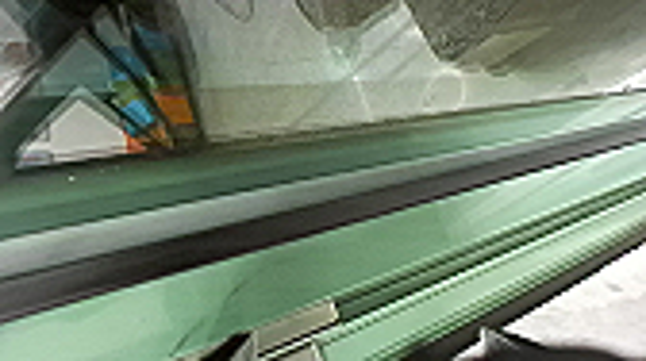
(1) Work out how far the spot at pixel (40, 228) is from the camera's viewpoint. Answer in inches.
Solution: 8.1
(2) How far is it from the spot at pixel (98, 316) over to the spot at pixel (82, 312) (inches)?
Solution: 0.3
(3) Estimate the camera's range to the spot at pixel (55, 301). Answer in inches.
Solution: 7.6
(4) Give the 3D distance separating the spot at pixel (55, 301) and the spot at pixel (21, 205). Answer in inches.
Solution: 2.6
